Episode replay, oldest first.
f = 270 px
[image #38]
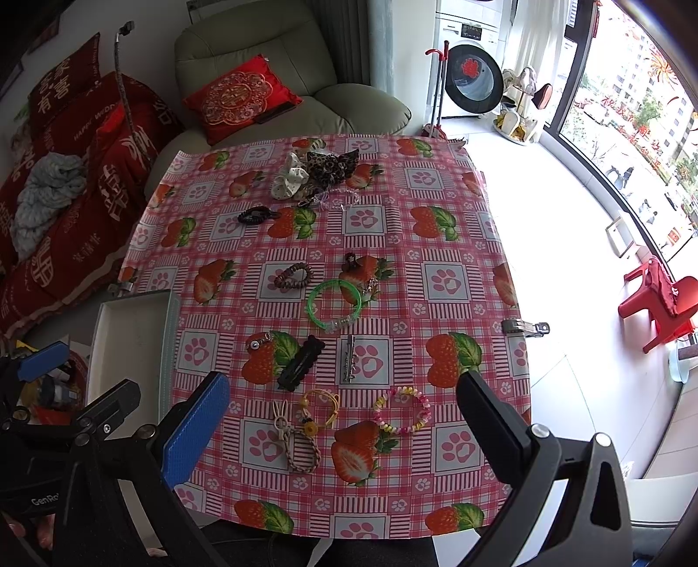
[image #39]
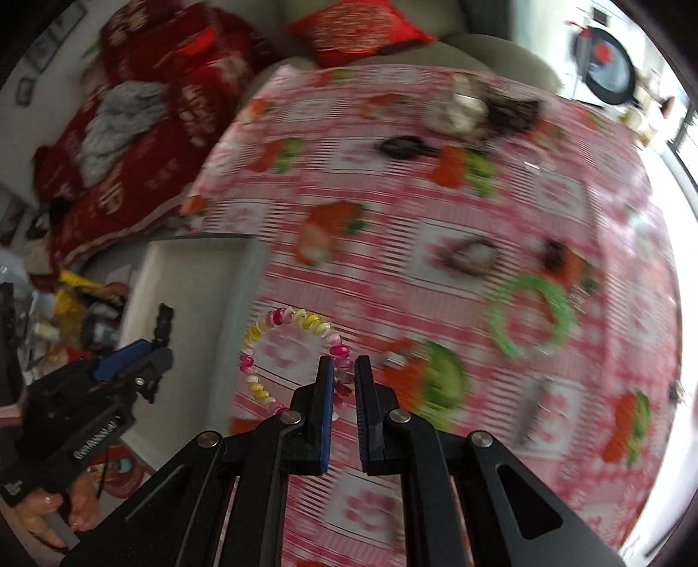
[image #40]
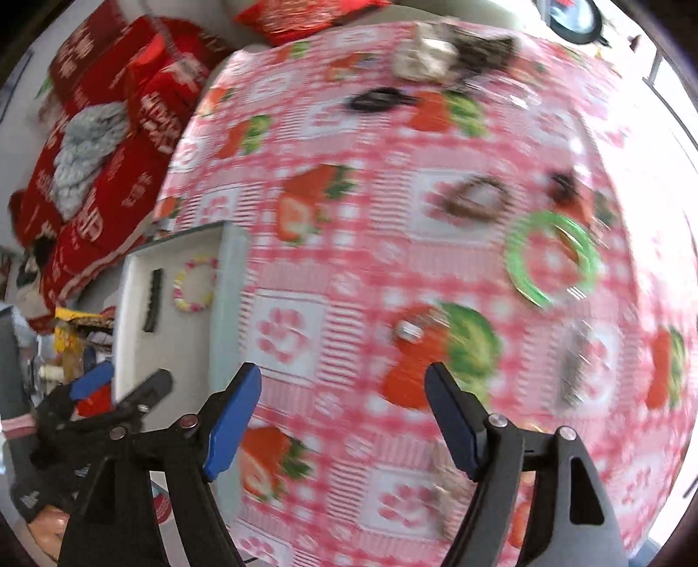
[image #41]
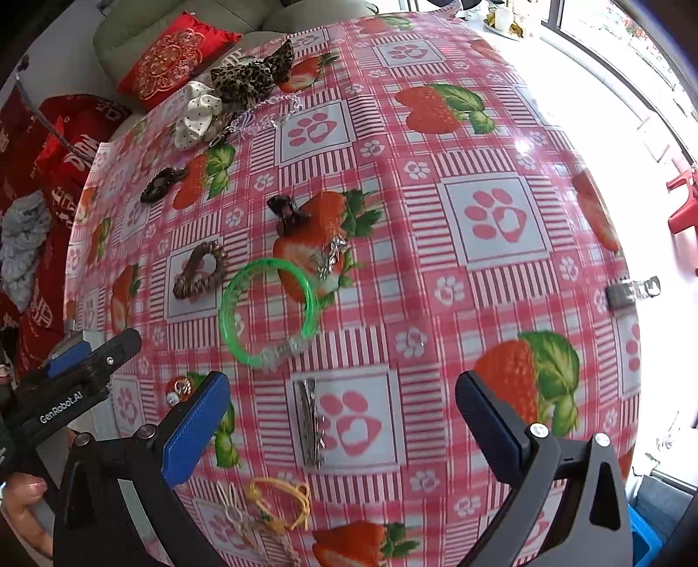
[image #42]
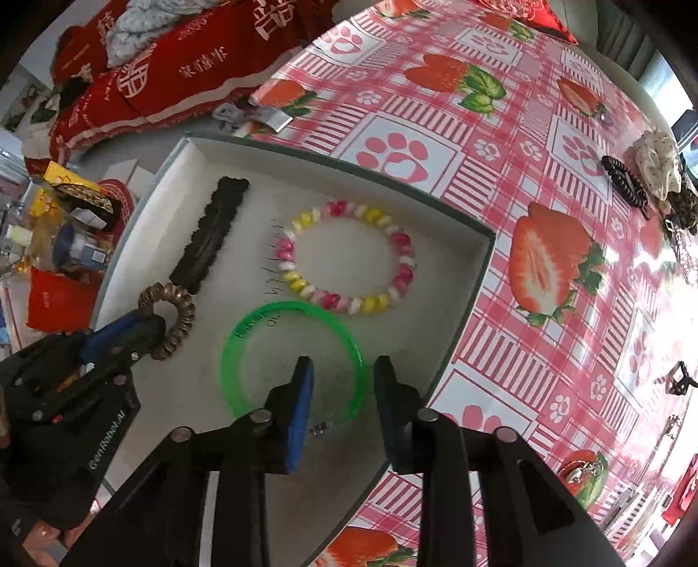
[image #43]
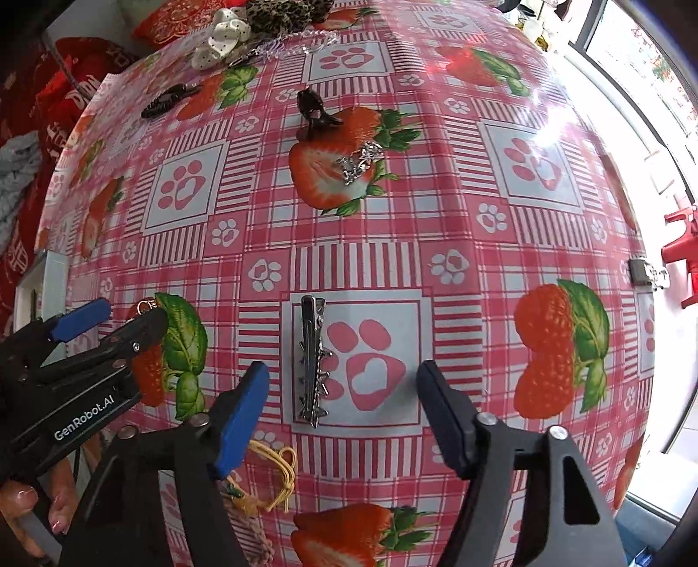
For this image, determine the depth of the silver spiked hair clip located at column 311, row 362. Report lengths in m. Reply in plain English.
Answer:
The silver spiked hair clip located at column 311, row 362 appears at a camera distance of 0.125 meters.
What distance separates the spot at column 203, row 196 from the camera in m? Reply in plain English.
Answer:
In this image, the depth of the spot at column 203, row 196 is roughly 0.159 meters.
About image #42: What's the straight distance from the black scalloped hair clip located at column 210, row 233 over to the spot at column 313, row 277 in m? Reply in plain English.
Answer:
The Euclidean distance from the black scalloped hair clip located at column 210, row 233 to the spot at column 313, row 277 measures 0.076 meters.
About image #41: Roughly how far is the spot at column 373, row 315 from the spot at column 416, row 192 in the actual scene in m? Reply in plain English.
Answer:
The distance separating the spot at column 373, row 315 and the spot at column 416, row 192 is roughly 0.093 meters.
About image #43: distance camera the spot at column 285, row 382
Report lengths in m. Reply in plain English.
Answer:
The spot at column 285, row 382 lies at roughly 0.132 meters from the camera.
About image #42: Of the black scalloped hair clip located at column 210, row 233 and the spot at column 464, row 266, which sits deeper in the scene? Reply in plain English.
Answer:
Seen from the camera, of the black scalloped hair clip located at column 210, row 233 and the spot at column 464, row 266 the further one is the black scalloped hair clip located at column 210, row 233.
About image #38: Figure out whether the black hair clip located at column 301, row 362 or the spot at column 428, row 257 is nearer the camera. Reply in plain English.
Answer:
From the camera's viewpoint, the closer of the spot at column 428, row 257 and the black hair clip located at column 301, row 362 is the black hair clip located at column 301, row 362.
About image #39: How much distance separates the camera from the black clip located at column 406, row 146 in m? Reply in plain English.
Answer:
The photo places the black clip located at column 406, row 146 at a depth of 0.282 meters.
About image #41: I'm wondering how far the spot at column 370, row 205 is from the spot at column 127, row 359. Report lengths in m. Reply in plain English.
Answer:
The spot at column 370, row 205 lies at a distance from the spot at column 127, row 359 of about 0.203 meters.
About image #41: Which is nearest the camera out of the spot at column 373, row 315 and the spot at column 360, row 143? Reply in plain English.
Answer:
Of the spot at column 373, row 315 and the spot at column 360, row 143, the camera is closer to the spot at column 373, row 315.
